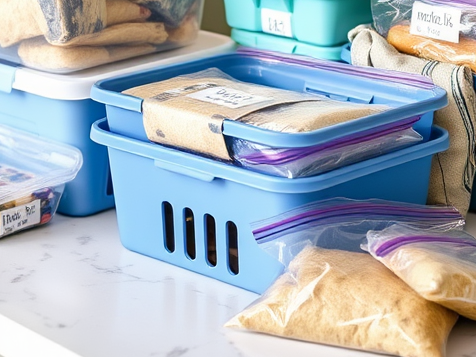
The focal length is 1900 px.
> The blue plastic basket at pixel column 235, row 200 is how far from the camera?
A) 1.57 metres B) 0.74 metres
A
